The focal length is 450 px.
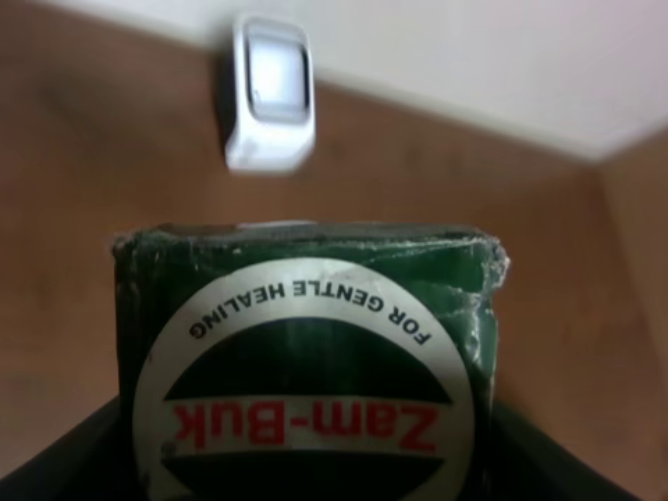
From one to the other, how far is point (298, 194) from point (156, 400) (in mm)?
454

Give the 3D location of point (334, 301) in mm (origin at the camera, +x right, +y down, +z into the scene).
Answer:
(0, 8, 70)

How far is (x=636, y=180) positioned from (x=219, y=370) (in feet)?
3.430

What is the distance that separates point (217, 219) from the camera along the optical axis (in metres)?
0.444

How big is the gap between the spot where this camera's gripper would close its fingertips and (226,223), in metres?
0.373

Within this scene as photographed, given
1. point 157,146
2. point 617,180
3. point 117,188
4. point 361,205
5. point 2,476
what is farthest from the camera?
point 617,180

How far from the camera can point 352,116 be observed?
23.89 inches

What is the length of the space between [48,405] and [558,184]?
0.880 m

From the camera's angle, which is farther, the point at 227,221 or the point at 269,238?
the point at 227,221

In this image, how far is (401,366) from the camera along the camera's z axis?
0.234 feet

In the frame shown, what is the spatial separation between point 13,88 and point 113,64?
0.096 m

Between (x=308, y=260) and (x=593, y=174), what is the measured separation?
3.484 feet

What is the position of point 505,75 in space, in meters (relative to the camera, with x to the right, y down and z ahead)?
(0.240, -0.246, 0.655)

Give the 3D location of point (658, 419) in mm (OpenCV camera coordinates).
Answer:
(557, 292, 822)

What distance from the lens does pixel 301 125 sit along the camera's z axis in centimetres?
46.1

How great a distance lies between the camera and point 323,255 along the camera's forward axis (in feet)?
0.229

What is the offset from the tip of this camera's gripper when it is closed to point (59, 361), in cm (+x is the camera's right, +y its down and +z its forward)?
(-20.4, 5.2, 23.6)

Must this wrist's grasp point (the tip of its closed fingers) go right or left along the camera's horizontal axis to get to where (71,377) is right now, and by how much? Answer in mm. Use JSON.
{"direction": "left", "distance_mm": 195}

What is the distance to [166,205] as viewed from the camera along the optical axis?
0.417m

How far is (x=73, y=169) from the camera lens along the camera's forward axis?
1.239 feet

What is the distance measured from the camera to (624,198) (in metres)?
0.930

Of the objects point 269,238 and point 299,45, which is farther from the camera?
point 299,45

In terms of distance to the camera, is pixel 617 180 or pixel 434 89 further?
pixel 617 180

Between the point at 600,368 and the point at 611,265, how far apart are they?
0.233 meters

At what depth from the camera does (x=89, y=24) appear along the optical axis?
0.425 m

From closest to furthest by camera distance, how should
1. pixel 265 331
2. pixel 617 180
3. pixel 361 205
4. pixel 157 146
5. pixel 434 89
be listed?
1. pixel 265 331
2. pixel 157 146
3. pixel 361 205
4. pixel 434 89
5. pixel 617 180

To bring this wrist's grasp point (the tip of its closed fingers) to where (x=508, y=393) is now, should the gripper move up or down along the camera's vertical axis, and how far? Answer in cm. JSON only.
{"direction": "down", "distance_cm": 15.5}
